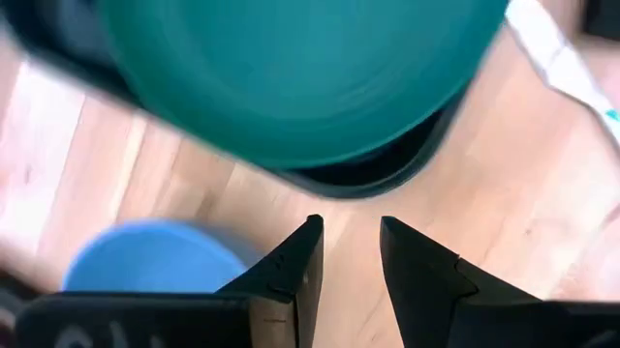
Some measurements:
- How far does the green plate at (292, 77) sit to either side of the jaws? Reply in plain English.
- Just about 24 mm left.
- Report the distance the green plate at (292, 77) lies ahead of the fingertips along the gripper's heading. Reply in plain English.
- 117 mm in the pointing direction.
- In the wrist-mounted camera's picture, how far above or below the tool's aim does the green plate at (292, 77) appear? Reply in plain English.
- Around 47 mm up, I think.
